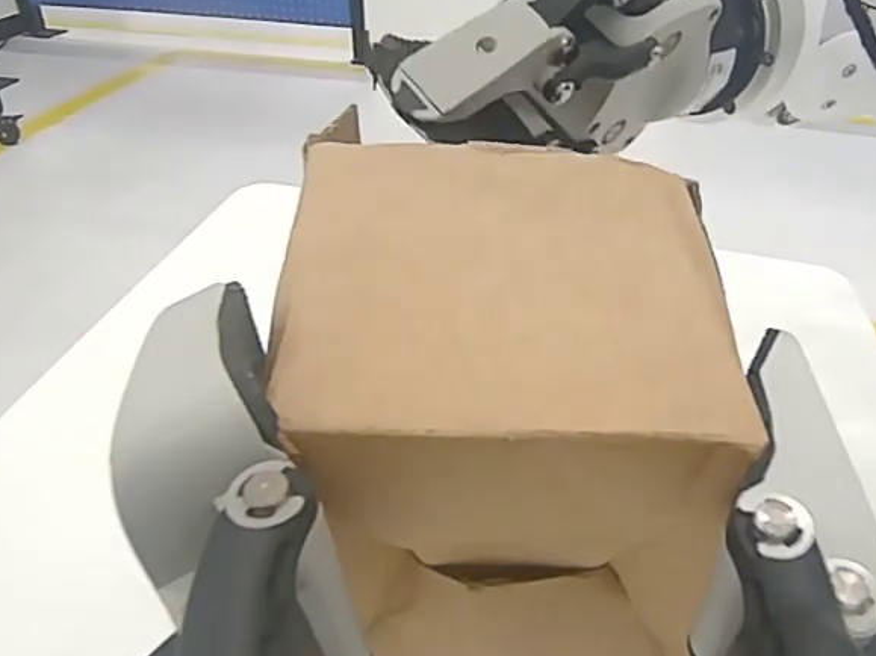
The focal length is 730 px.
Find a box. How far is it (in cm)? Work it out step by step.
Position in the image: (506, 384)
Endpoints: (269, 382), (750, 461)
Apparent size = √((750 - 269)² + (461 - 382)²) = 487 px
Physical size ≈ 6.4 cm
Distance = focal length · physical size / apparent size = 730 · 6.4 / 487 = 9.6 cm
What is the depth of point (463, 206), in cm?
12.4
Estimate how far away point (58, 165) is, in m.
2.12
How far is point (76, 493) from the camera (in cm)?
38.8
